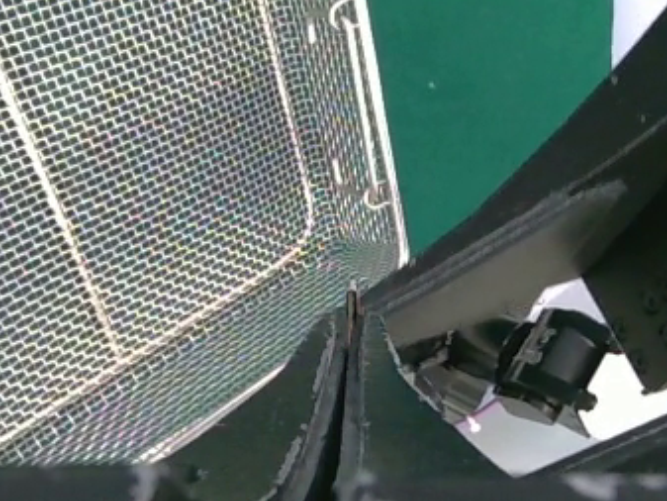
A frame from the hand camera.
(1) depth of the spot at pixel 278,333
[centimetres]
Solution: 47.0 centimetres
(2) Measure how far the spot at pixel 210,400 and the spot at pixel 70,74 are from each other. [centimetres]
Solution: 18.4 centimetres
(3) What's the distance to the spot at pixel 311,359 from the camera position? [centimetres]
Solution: 11.4 centimetres
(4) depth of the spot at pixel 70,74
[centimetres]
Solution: 38.2 centimetres
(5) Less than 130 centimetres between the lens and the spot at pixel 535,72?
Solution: yes
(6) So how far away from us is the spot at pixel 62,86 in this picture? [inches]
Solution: 14.9 inches
